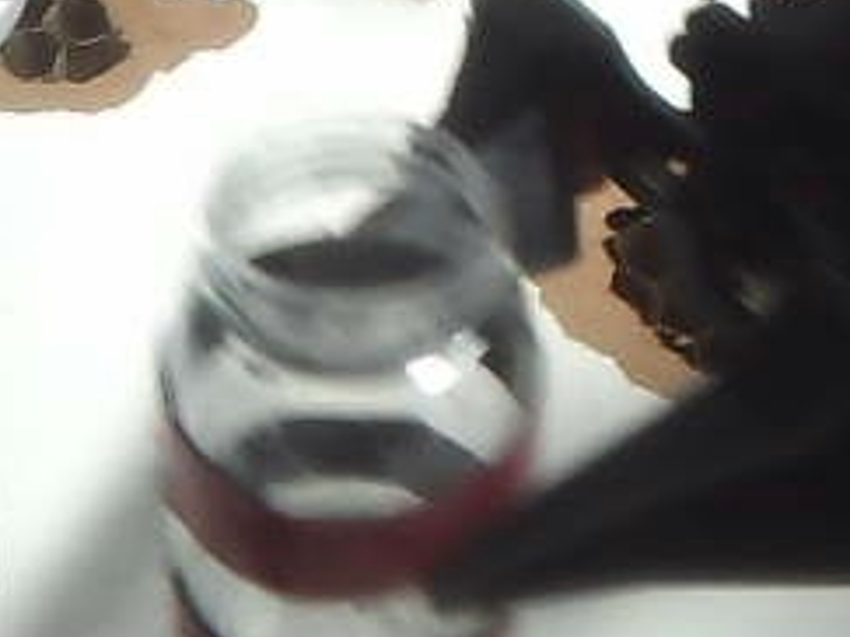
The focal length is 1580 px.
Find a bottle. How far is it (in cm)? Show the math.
Pixel: (351, 365)
Opposite edges: (166, 467), (526, 467)
Apparent size = 526 - 166 = 360 px
Physical size: about 5.7 cm
Distance from the camera = focal length * physical size / apparent size = 1580 * 5.7 / 360 = 25.0 cm
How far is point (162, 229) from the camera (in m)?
0.456
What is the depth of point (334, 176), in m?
0.248
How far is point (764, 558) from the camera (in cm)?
25.1
